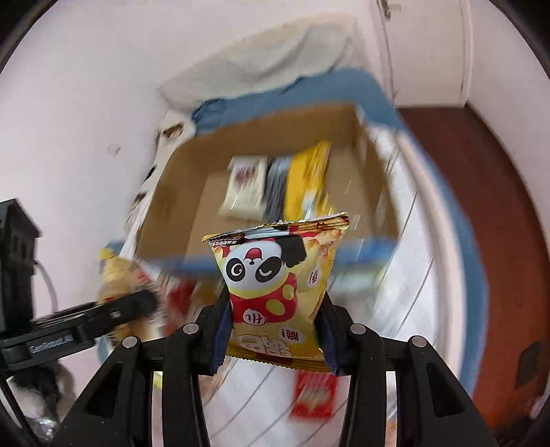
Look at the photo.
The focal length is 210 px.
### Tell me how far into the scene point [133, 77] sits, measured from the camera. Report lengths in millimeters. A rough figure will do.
941

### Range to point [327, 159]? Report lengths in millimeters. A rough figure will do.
350

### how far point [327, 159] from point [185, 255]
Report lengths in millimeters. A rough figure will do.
307

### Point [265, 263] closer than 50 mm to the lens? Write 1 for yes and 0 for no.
0

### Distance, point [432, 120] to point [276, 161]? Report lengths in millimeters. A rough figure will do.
1712

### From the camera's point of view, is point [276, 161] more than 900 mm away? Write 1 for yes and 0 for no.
0

